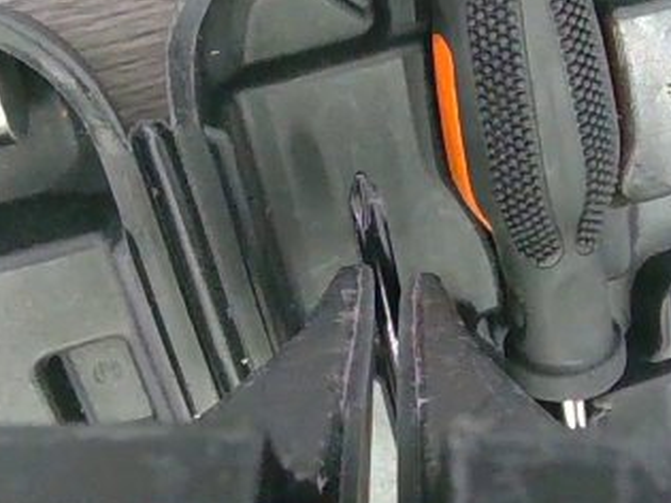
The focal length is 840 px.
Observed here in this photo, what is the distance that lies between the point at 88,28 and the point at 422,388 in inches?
3.80

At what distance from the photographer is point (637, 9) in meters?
0.142

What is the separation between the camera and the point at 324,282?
165mm

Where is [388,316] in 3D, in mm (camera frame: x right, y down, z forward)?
(8, 9, 125)

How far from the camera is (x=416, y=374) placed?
0.318ft

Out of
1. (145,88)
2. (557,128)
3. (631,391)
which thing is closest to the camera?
(557,128)

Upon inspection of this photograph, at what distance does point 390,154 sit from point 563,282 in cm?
4.0

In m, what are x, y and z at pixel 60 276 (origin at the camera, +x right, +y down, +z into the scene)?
(-0.046, 0.004, 0.145)

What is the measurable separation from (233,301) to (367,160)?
0.118 feet

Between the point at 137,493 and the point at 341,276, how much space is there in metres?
0.107

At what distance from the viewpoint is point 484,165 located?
0.467 feet

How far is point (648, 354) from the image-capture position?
18.3 centimetres

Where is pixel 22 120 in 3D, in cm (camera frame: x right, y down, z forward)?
(-5.2, -2.2, 14.2)

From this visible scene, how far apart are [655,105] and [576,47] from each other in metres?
0.028

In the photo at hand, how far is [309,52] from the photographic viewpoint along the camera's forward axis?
0.154m

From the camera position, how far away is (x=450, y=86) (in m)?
0.140

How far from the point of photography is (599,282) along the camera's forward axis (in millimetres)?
156

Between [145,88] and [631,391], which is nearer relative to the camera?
[145,88]

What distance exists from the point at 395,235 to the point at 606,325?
45mm

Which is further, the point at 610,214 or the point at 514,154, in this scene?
the point at 610,214

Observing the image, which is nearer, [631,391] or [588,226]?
[588,226]

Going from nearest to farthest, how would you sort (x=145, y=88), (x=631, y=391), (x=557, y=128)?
(x=557, y=128)
(x=145, y=88)
(x=631, y=391)

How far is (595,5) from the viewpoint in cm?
14.7
